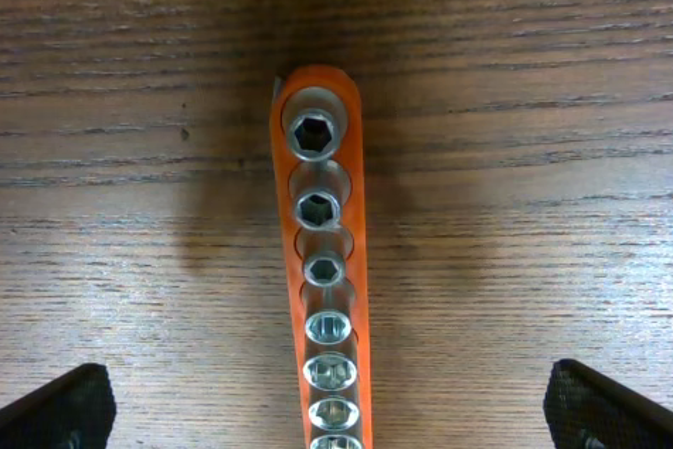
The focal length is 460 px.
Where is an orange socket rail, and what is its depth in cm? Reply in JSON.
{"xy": [318, 75], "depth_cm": 7.9}
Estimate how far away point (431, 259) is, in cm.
10.5
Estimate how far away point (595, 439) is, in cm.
7.9
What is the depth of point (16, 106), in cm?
9.3
